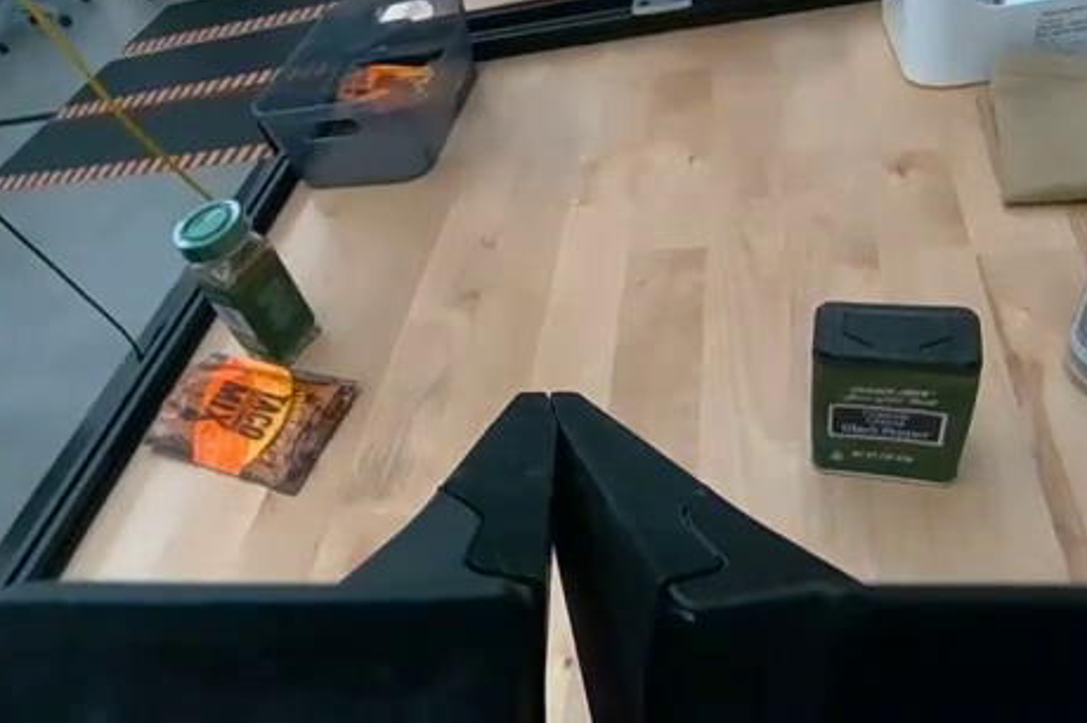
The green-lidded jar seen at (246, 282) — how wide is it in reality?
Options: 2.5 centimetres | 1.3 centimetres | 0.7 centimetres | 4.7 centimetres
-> 4.7 centimetres
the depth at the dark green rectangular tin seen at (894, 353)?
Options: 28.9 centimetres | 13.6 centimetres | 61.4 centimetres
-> 28.9 centimetres
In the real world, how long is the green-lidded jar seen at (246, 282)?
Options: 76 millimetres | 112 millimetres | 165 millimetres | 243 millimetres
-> 112 millimetres
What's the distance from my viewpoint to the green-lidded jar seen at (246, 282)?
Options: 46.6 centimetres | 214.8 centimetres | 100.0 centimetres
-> 46.6 centimetres
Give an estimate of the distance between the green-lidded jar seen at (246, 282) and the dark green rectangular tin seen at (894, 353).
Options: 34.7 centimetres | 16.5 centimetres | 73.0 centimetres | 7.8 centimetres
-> 34.7 centimetres
